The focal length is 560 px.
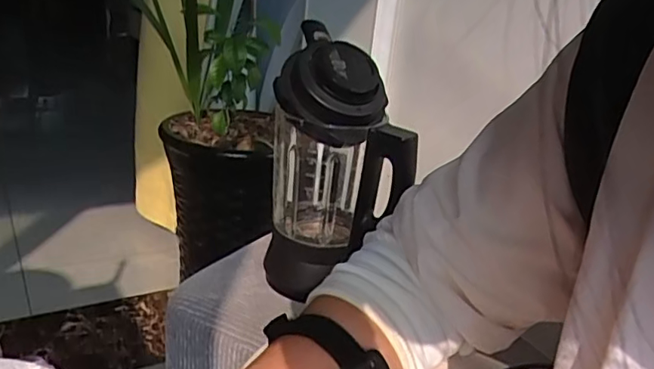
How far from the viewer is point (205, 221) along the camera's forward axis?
3.274 ft

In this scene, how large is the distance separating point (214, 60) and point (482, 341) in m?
0.692

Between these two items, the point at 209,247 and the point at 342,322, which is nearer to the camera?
the point at 342,322

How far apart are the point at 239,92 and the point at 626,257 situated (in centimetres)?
84.0

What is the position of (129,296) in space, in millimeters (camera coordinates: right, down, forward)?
(-417, 235, 1185)

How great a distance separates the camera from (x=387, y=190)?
68.9cm

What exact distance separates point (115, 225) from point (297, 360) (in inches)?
50.72

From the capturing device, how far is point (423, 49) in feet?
2.928

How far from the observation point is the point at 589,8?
0.924 m

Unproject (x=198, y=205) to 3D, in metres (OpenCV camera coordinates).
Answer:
(-0.225, 0.036, 0.986)

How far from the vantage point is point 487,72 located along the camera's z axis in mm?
915

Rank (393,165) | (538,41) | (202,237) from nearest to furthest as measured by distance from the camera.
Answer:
(393,165), (538,41), (202,237)

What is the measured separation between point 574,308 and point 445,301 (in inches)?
5.51

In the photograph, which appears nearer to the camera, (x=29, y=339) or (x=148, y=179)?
(x=29, y=339)

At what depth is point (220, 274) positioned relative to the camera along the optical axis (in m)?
0.770

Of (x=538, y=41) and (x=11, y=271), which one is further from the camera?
(x=11, y=271)

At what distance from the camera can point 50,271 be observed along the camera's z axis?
1252 mm

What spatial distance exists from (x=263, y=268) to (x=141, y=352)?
397mm

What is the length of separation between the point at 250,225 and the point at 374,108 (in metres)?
0.397

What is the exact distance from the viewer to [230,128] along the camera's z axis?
103.5cm

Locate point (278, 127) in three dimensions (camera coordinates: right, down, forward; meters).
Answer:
(-0.061, -0.072, 0.707)

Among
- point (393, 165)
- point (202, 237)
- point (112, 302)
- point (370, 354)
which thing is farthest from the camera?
point (112, 302)

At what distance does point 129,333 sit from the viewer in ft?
3.554
